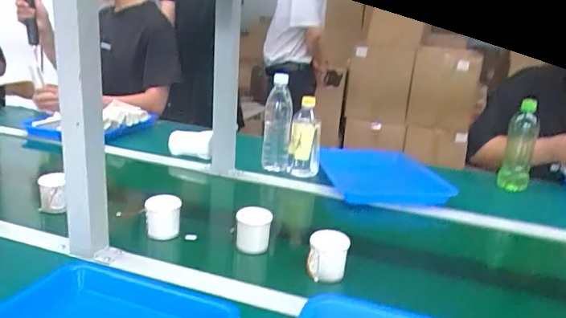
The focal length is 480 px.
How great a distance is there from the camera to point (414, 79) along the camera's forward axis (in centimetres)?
255.9

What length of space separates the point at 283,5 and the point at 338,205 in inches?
49.61

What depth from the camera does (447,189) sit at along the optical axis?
3.469ft

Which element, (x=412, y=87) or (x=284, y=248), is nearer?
(x=284, y=248)

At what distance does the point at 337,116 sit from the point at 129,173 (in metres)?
1.469

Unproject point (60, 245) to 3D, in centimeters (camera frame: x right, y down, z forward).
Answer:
(-33.9, 13.2, 73.6)

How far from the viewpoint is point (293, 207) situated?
3.597 feet

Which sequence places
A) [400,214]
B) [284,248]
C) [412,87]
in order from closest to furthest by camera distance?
[400,214] < [284,248] < [412,87]

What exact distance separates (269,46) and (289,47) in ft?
0.327

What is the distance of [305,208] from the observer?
1.080 meters

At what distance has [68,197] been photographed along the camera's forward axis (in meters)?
0.811

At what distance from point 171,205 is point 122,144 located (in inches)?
20.83

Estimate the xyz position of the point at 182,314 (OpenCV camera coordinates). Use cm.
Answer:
(-12.2, 18.9, 58.6)

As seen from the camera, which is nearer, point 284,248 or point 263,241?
point 263,241

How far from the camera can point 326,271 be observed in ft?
2.273

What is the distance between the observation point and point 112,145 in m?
1.252

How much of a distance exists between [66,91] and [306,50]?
1.551 m

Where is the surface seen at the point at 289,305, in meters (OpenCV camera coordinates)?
(0.009, 0.198, 0.653)

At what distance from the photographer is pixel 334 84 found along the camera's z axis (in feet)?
7.447

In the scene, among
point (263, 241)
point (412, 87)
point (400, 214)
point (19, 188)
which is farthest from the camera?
point (412, 87)

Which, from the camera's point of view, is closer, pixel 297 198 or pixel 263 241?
pixel 263 241

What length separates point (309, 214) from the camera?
1.084m

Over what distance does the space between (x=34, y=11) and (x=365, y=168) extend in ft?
3.972
